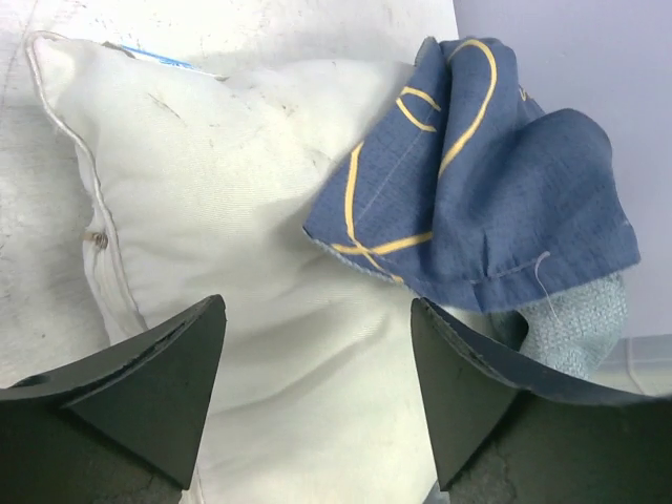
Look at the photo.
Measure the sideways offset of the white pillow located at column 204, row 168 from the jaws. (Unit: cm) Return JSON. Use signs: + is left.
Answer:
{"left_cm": 5.0}
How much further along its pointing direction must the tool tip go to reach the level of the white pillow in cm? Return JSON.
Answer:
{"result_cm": 5.5}
